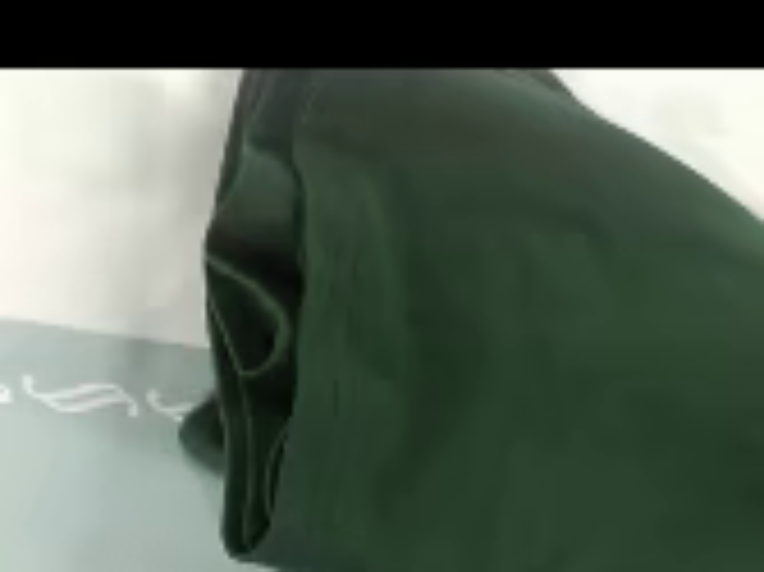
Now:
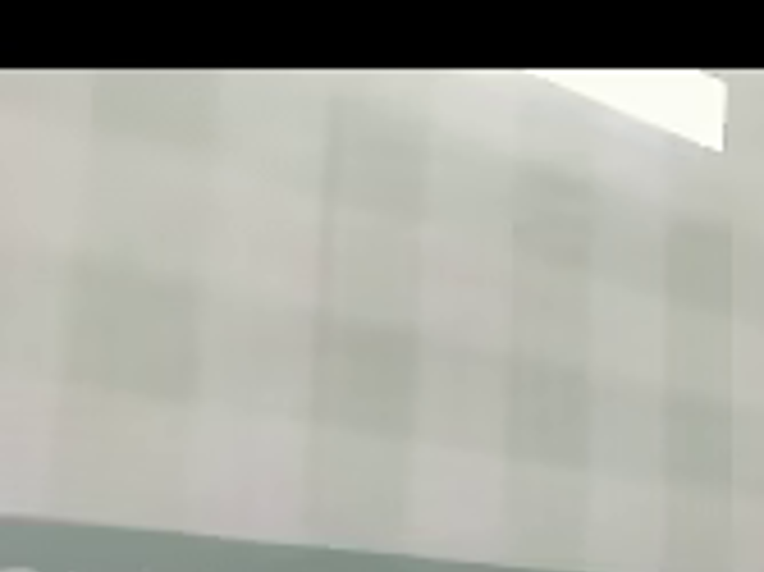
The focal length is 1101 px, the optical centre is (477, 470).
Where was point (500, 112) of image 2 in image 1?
out of view
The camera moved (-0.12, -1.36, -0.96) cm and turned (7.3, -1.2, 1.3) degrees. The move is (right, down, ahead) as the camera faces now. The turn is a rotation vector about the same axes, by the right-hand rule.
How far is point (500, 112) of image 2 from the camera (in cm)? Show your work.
Match in image 1: out of view, so can't triangulate
Estimated depth ≈ 41.4 cm
